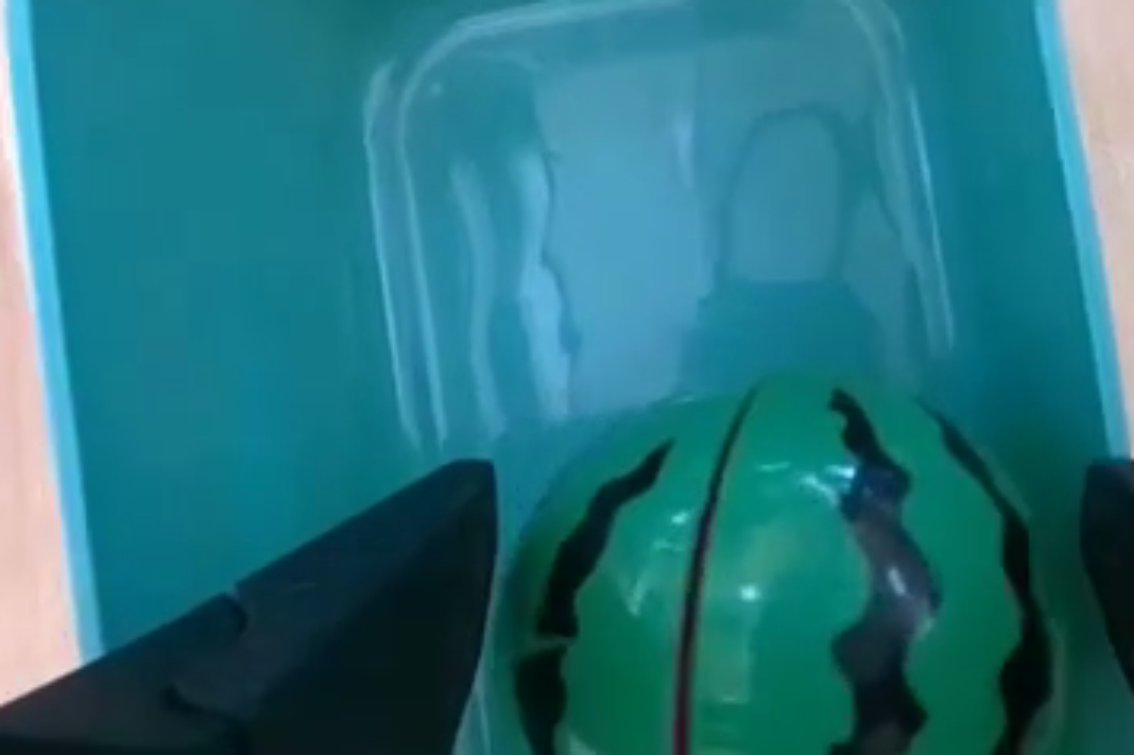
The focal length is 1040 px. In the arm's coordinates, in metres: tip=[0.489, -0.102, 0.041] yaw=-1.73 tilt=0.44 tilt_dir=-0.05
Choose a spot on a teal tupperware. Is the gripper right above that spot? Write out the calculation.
Teal tupperware: at (186, 230)
Going straight down, the gripper lands at: (801, 514)
Offset right in the picture ≈ -0.069 m
Offset up in the picture ≈ 0.031 m
Picture right, in the arm's axes = (cos(yaw), sin(yaw)) = (cos(-1.73), sin(-1.73)) = (-0.159, -0.987)
Picture up, in the arm's axes = (-sin(yaw), cos(yaw)) = (0.987, -0.159)
Move = offset right · picture right + offset up · picture up = -0.069 · (-0.159, -0.987) + 0.031 · (0.987, -0.159) = (0.042, 0.063) m
New position = tip + move = (0.489, -0.102) + (0.042, 0.063) = (0.531, -0.039) m
Length of the move = √(0.042² + 0.063²) = 0.076 m
Lined up (within 0.02 m)? 0.076 ≥ 0.02, so no
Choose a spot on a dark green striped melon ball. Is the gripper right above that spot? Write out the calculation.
Dark green striped melon ball: at (788, 645)
Going straight down, the gripper lands at: (801, 514)
Offset right in the picture ≈ -0.003 m
Offset up in the picture ≈ -0.010 m
Picture right, in the arm's axes = (cos(yaw), sin(yaw)) = (cos(-1.73), sin(-1.73)) = (-0.159, -0.987)
Picture up, in the arm's axes = (-sin(yaw), cos(yaw)) = (0.987, -0.159)
Move = offset right · picture right + offset up · picture up = -0.003 · (-0.159, -0.987) + (-0.010) · (0.987, -0.159) = (-0.009, 0.005) m
New position = tip + move = (0.489, -0.102) + (-0.009, 0.005) = (0.480, -0.097) m
Length of the move = √((-0.009)² + 0.005²) = 0.010 m
Lined up (within 0.02 m)? 0.010 < 0.02, so yes
